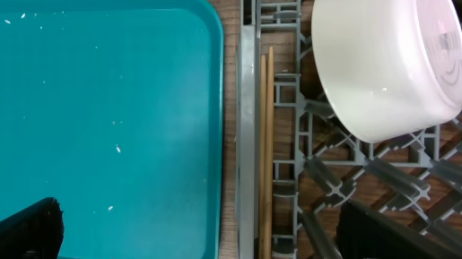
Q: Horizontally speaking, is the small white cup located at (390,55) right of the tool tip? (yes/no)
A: Yes.
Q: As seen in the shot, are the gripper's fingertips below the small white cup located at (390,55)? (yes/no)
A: Yes.
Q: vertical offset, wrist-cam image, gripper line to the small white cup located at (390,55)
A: Roughly 3.4cm up.
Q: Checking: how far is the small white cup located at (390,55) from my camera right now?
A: I'd say 15.1cm.
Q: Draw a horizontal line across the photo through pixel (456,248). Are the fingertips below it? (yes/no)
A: No.
